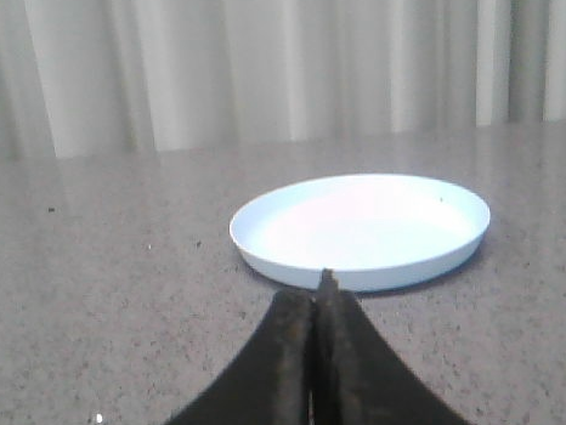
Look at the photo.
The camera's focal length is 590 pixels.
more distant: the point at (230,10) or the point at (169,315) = point at (230,10)
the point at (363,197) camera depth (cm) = 50
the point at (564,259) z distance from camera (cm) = 37
